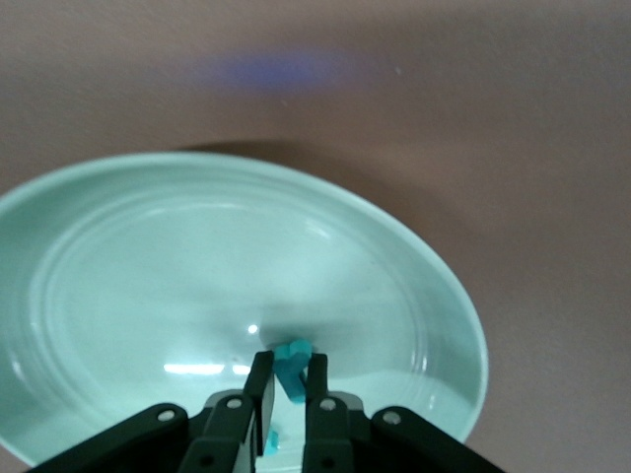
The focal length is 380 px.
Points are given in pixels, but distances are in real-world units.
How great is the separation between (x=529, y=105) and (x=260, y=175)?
0.082 metres

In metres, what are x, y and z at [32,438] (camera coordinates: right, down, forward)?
(-0.126, 0.088, 0.167)

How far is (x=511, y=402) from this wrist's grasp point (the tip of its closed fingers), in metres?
0.106

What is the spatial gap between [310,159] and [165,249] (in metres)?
0.061

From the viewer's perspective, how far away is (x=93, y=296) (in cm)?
14.6

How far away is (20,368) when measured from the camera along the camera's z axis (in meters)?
0.155

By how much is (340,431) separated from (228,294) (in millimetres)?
66

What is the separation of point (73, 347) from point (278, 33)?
148 mm

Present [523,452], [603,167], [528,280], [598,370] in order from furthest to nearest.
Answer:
[523,452] > [598,370] > [528,280] > [603,167]

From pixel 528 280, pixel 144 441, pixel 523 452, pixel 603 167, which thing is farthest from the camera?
pixel 523 452

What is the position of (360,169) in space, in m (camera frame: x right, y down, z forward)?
(0.014, -0.022, 0.123)

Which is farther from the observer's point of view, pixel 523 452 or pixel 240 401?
pixel 523 452

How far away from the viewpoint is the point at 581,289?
0.146 m

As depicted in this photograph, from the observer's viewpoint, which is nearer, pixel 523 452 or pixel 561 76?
pixel 561 76

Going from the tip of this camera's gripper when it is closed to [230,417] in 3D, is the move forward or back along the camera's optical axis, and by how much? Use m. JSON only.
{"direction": "back", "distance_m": 0.052}

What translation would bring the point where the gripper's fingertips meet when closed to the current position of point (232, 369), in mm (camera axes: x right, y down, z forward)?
(-27, -2, 3)

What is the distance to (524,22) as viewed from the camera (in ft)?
0.331

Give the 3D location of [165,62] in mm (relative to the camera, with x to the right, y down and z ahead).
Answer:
(-43, -50, 107)

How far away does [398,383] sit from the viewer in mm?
163

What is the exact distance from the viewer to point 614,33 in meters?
0.102

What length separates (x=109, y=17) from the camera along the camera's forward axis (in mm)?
101

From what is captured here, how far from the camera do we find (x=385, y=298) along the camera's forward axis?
144 millimetres

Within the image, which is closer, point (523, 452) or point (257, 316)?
point (257, 316)

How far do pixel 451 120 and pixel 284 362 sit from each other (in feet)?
0.344

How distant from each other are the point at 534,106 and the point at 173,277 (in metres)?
0.133

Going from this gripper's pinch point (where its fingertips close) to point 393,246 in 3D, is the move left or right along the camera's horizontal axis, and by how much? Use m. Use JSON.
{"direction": "right", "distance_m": 0.035}

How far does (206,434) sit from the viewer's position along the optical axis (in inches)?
4.06
